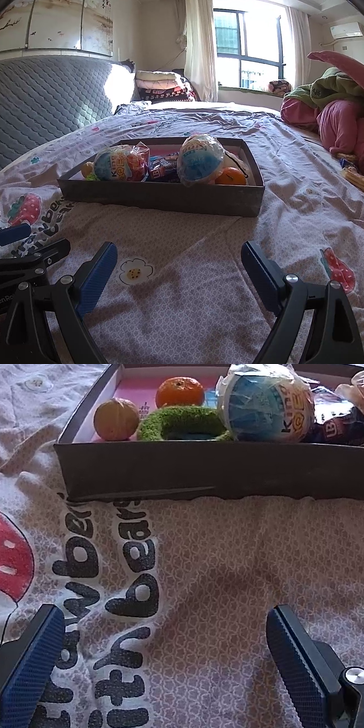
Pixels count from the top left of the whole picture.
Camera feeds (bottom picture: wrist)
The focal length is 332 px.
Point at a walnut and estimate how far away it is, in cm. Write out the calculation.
Pixel: (115, 419)
Edge pixels: (93, 419), (140, 419)
Size in pixels = 140 - 93 = 47 px
Real size ≈ 3.3 cm
Distance = focal length * real size / size in pixels = 332 * 3.3 / 47 = 23.3 cm
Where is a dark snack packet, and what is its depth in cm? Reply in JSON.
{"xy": [344, 425], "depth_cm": 19.1}
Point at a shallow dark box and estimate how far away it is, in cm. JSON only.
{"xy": [259, 475], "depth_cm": 17.9}
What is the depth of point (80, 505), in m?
0.186
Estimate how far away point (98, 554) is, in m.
0.153
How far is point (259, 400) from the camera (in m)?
0.154
